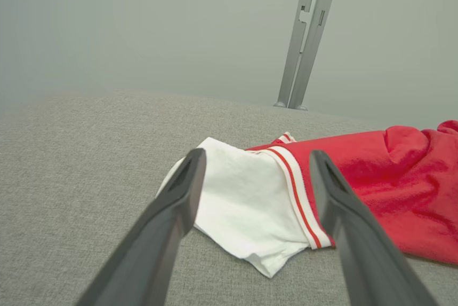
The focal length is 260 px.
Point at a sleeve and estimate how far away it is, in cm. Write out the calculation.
Pixel: (244, 205)
Edges: (224, 143), (278, 270)
Span in the image = √((278 − 224)² + (270 − 143)²) = 138 px
True span ≈ 11.5 cm
Depth = focal length × true span ÷ span in the image = 260 × 11.5 ÷ 138 = 21.7 cm
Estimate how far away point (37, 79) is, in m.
0.749
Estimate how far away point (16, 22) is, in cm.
66.0
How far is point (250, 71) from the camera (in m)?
0.741
